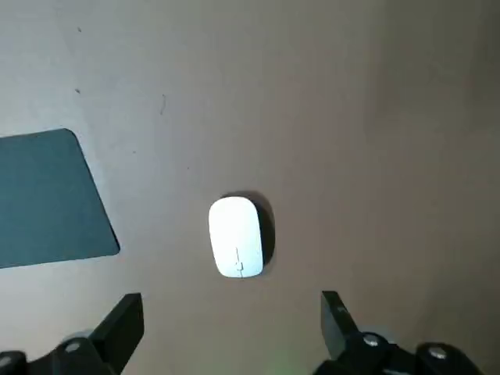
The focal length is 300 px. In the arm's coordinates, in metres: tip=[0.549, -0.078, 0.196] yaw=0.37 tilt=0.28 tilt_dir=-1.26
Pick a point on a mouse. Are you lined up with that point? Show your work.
Mouse: pixel (233, 216)
Spot straight below the gripper: (246, 170)
Error right in the image ≈ -0.015 m
Error up in the image ≈ -0.051 m
Image right, in the arm's axes = (cos(yaw), sin(yaw)) = (cos(0.37), sin(0.37)) = (0.932, 0.362)
Image up, in the arm's axes = (-sin(yaw), cos(yaw)) = (-0.362, 0.932)
Move = error right × image right + error up × image up = -0.015 × (0.932, 0.362) + (-0.051) × (-0.362, 0.932) = (0.004, -0.053) m
Target = tip + move = (0.549, -0.078) + (0.004, -0.053) = (0.553, -0.131) m
Length of the move = √(0.004² + (-0.053)²) = 0.053 m
Lined up (within 0.02 m)? 0.053 ≥ 0.02, so no
